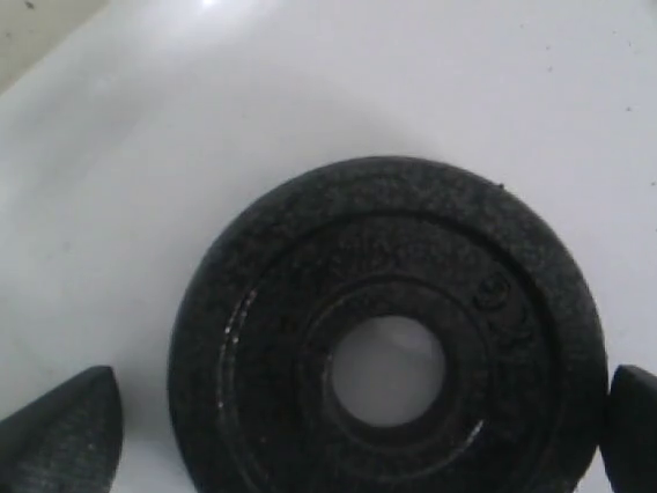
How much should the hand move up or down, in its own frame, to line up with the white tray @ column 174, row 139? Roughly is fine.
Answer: up 5 cm
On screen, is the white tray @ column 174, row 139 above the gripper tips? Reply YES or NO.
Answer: YES
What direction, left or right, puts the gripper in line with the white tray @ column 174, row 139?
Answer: left
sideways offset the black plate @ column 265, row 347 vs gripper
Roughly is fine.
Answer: left 2 cm
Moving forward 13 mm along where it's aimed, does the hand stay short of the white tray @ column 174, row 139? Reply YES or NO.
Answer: YES
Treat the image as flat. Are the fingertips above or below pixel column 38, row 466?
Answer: above
